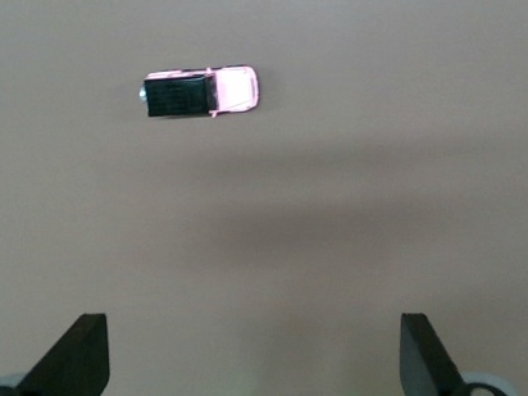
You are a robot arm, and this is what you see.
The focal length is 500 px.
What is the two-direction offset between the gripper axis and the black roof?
Slide 11.9 cm left and 7.3 cm up.
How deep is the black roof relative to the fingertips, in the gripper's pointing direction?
39.5 cm in the pointing direction.
